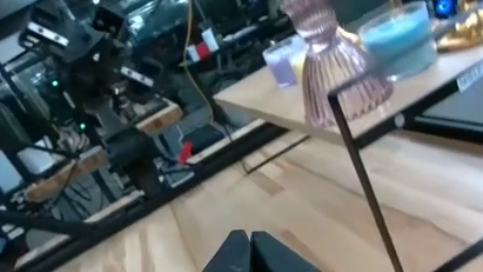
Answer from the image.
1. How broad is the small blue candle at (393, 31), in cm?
4.6 centimetres
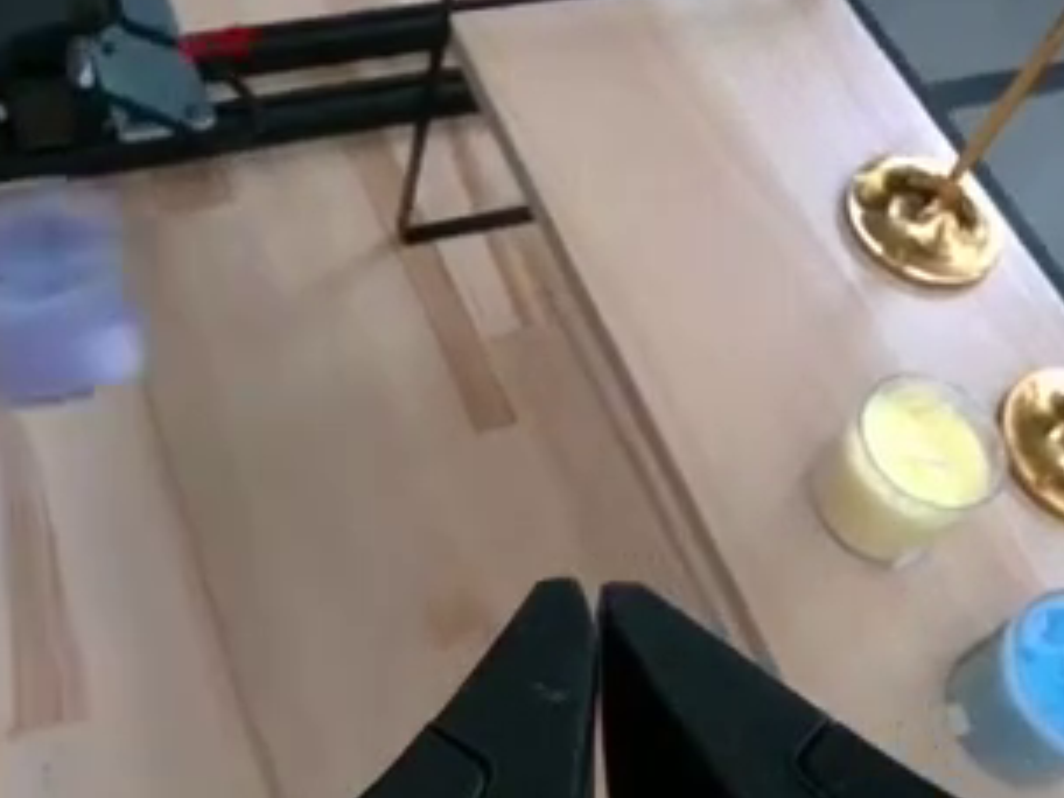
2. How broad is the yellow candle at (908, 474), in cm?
4.4 centimetres
